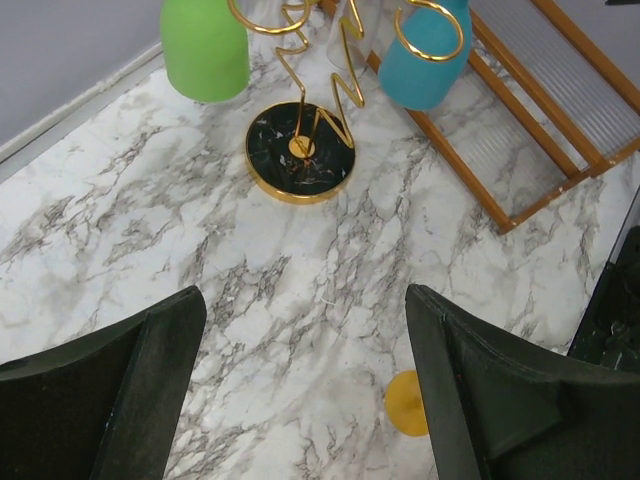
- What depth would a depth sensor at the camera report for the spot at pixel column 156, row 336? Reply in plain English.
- 4.1 inches from the camera.
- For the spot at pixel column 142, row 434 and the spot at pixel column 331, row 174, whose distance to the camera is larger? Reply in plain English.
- The spot at pixel column 331, row 174 is further.
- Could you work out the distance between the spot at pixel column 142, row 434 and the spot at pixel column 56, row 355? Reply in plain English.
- Around 1.2 inches.
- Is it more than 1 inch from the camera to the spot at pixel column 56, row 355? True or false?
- true
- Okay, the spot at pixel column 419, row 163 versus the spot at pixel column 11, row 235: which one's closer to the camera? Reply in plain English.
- The spot at pixel column 11, row 235, it seems.
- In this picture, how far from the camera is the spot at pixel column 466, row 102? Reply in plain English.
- It's about 25.6 inches away.
